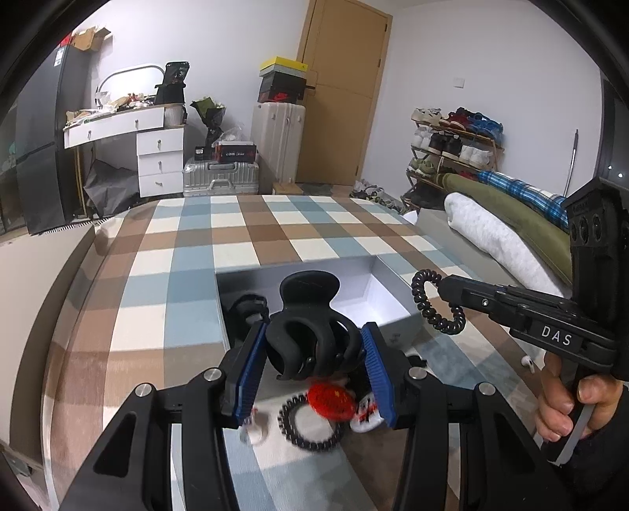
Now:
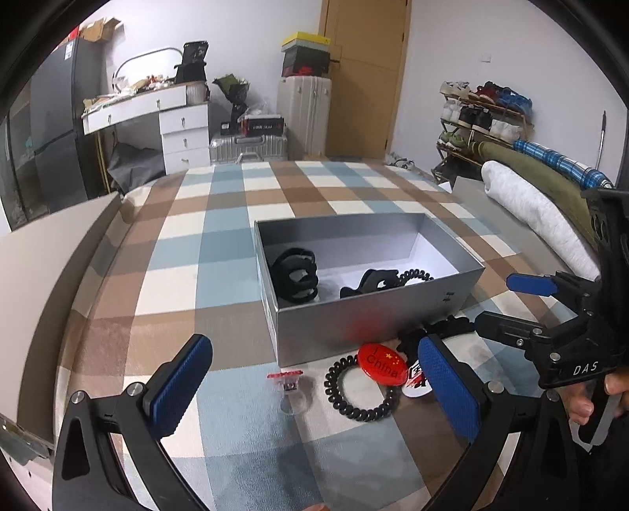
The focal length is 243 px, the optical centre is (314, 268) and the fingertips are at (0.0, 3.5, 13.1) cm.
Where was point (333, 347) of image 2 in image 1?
[286, 386]
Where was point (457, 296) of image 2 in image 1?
[404, 336]
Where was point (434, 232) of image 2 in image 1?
[385, 274]
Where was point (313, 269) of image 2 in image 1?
[266, 312]
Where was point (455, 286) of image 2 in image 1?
[402, 328]
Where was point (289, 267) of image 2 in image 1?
[244, 311]
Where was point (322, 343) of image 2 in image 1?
[275, 382]
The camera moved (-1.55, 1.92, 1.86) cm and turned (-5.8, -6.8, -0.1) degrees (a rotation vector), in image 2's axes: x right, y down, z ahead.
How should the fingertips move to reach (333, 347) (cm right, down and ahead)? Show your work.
Match in image 1: (286, 386)
Lens distortion: too large to triangulate
Estimated depth: about 16.4 cm
Right of the camera: about 1.4 cm
Down from the camera: about 5.5 cm
From the fingertips = (right, down, depth) - fingertips = (1.4, 5.5, 16.4) - (0.0, 3.5, 13.1) = (1.4, 2.0, 3.3) cm
Is that point where the fingertips would close? no
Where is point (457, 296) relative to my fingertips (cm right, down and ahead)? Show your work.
Match in image 1: (404, 336)
Lens distortion: too large to triangulate
Estimated depth: about 18.5 cm
Right of the camera: about 12.5 cm
Down from the camera: about 2.4 cm
From the fingertips = (right, down, depth) - fingertips = (12.5, 2.4, 18.5) - (0.0, 3.5, 13.1) = (12.5, -1.1, 5.4) cm
Is that point where the fingertips would close? no
